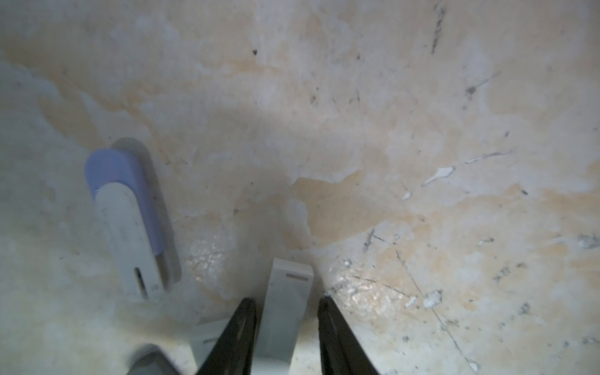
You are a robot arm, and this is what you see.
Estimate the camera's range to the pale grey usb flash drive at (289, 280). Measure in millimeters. 84 millimeters
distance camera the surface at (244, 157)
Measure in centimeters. 8.6 centimeters
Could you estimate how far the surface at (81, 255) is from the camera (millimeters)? 89 millimeters
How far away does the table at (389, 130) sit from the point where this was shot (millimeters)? 86 millimeters
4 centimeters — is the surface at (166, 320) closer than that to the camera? no
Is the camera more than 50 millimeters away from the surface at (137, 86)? yes
